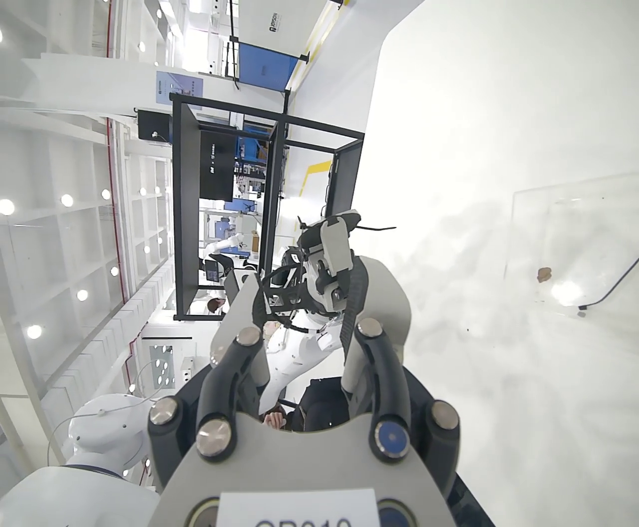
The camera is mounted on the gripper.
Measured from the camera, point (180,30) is 158.1 in away.
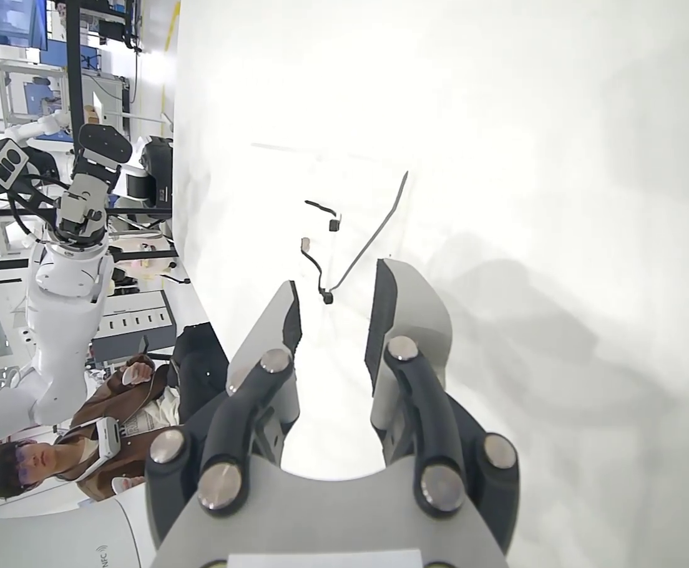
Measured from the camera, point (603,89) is 3.3 in away.
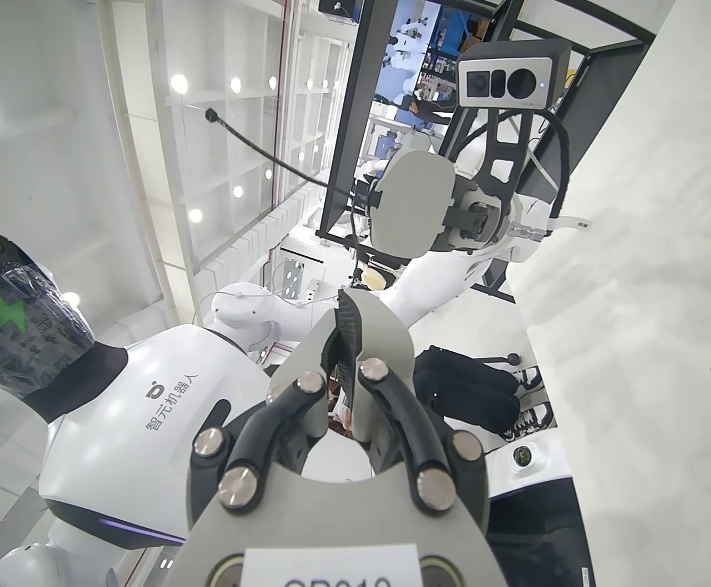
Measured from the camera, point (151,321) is 131.0 in away.
